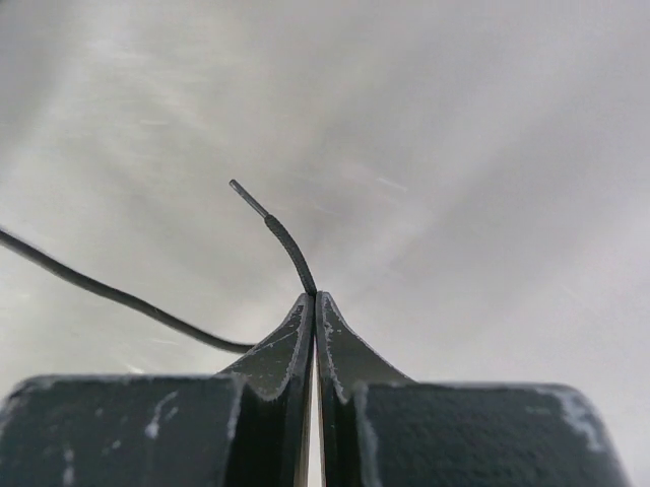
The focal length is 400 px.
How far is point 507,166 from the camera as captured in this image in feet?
0.573

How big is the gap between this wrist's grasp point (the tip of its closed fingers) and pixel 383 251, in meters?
0.051

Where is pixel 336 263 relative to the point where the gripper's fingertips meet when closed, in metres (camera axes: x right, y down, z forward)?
(0.009, -0.012, 0.037)

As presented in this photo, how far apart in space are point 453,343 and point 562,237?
76 mm

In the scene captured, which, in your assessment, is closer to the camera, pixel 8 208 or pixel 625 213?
pixel 8 208

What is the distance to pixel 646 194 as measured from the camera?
187mm

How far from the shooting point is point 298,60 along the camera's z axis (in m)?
0.150

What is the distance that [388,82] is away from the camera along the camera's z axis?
156mm

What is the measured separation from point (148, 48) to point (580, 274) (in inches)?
8.72

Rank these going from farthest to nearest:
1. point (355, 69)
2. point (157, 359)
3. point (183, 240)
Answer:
point (157, 359), point (183, 240), point (355, 69)

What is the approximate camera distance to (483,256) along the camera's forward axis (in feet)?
0.631

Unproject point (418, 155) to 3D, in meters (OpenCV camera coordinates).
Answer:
(0.040, -0.039, 0.169)

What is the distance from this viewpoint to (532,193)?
0.181 m

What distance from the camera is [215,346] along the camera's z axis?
0.653 feet

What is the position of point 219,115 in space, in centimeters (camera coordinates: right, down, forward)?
(-4.1, -5.2, 15.5)

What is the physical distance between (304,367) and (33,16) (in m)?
0.152

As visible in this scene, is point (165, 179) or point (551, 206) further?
point (551, 206)

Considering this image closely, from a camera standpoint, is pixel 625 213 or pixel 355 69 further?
pixel 625 213

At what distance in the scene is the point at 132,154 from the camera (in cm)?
15.8

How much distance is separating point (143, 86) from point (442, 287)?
0.158 metres

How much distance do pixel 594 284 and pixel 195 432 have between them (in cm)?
23.1

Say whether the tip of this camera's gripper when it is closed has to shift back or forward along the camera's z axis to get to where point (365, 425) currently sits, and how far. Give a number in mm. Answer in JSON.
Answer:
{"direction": "back", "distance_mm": 117}

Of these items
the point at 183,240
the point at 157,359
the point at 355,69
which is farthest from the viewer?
the point at 157,359

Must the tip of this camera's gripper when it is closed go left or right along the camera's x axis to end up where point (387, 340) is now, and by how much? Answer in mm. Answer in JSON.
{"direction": "right", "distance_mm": 36}

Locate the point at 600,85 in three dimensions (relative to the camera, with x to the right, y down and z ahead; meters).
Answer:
(0.115, -0.067, 0.164)

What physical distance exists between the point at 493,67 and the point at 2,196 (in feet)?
0.672

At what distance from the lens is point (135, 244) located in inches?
6.83
